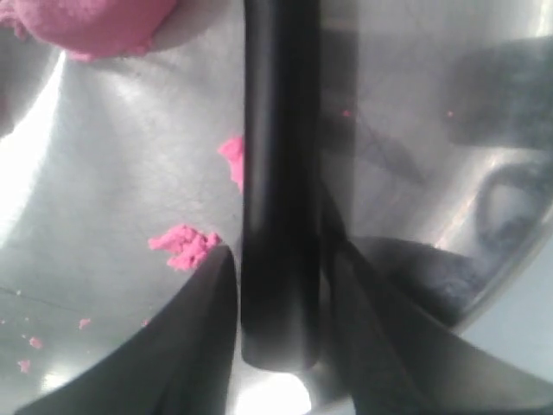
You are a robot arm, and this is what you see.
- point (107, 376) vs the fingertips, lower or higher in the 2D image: lower
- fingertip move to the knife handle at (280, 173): left: 0.00 meters, up: 0.04 meters, forward: 0.00 meters
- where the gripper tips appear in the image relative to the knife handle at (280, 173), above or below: below
